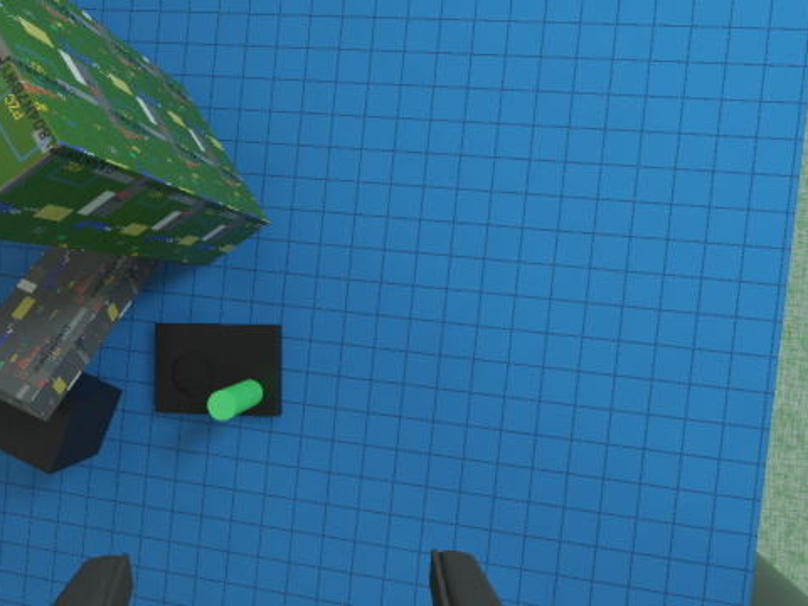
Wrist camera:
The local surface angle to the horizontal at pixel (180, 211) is 90°.
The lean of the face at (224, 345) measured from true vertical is 90°.
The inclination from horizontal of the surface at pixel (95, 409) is 90°.
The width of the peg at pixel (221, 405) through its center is 0.6 in.
